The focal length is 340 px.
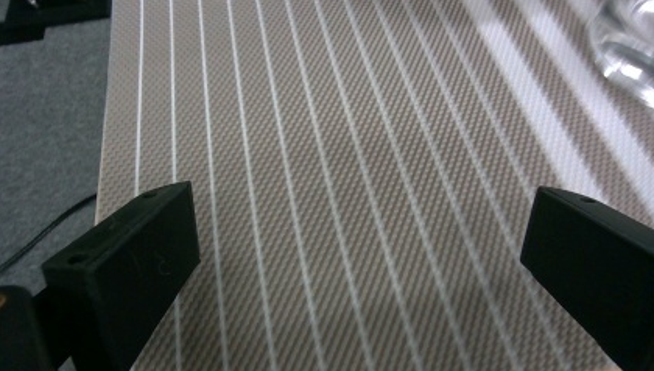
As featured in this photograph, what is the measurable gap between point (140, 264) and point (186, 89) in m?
0.09

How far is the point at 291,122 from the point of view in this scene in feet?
0.41

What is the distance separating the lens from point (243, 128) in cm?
12.3

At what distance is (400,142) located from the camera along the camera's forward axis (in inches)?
4.69

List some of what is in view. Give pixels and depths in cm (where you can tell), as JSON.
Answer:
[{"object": "glass", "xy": [632, 45]}, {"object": "striped placemat", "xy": [349, 155], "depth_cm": 11.7}]

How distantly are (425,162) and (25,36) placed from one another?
1337 millimetres

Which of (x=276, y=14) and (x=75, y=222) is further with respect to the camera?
(x=75, y=222)

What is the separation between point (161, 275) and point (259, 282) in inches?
1.35

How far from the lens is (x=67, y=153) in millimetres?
828

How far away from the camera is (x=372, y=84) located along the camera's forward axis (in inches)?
5.11

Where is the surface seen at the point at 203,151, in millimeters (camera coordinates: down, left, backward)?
(-12, 44, -119)

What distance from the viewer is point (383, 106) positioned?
12.5 centimetres

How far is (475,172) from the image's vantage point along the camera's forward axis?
0.373 ft

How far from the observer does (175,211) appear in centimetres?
7.7

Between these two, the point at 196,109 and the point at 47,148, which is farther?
the point at 47,148

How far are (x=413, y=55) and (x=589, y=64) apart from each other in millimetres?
69

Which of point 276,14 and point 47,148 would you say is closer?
point 276,14

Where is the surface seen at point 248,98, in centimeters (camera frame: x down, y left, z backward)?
(-3.3, 3.0, -12.9)
